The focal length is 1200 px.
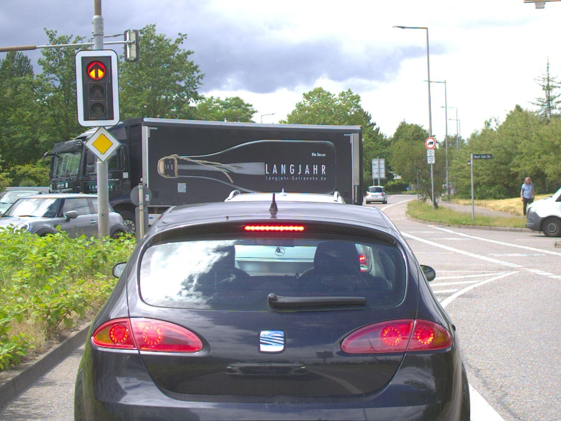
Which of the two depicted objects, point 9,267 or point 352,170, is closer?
point 9,267

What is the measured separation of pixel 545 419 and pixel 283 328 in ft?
12.5

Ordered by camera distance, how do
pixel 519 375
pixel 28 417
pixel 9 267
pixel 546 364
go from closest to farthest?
pixel 28 417
pixel 519 375
pixel 546 364
pixel 9 267

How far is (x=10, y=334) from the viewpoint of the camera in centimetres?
923

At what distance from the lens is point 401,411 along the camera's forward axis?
4783mm

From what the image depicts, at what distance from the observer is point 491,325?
541 inches

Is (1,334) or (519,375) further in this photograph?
(519,375)

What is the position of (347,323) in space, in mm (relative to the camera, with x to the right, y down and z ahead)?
(274, 460, 4909)

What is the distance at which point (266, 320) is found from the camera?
16.1 feet

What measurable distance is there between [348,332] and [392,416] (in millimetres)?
382

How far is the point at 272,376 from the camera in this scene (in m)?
4.71

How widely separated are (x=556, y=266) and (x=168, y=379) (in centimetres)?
1974

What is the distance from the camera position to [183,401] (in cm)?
473

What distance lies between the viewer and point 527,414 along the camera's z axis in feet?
27.4

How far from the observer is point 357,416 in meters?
4.76

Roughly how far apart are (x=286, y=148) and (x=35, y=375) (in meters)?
26.6

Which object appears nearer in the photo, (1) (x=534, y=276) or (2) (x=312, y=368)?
(2) (x=312, y=368)

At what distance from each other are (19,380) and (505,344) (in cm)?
518

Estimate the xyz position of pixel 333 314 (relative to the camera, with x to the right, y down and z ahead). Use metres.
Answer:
(0.22, 0.42, 4.90)

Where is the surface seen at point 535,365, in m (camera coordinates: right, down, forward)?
(2.26, 1.37, 10.68)

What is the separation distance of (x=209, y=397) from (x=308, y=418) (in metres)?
0.40

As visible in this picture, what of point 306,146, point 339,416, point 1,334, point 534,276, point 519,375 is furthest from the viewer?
point 306,146

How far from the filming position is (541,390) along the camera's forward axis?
30.6 feet
